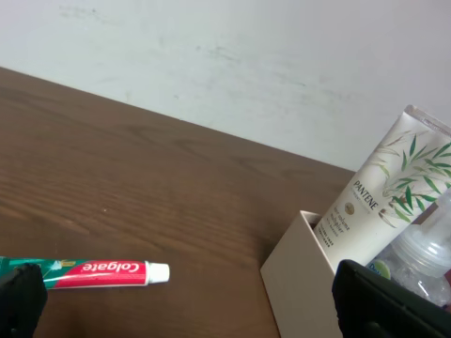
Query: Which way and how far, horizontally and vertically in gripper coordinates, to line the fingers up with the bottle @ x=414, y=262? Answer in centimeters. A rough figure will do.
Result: The in-plane displacement from the gripper axis to the bottle @ x=414, y=262 amounts to 18 centimeters to the right and 10 centimeters down.
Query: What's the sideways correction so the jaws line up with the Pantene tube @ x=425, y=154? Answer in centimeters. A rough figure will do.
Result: About 17 centimeters to the right, I think.
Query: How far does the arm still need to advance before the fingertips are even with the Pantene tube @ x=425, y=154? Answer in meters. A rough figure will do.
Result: 0.12 meters in the pointing direction.
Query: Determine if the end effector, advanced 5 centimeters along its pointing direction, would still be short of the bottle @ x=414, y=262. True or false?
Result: True
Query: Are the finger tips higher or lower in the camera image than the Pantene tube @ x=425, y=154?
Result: In the camera image, the finger tips appear lower than the Pantene tube @ x=425, y=154.
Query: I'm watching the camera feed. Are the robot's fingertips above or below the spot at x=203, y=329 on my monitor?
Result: In the frame, the robot's fingertips are above the spot at x=203, y=329.
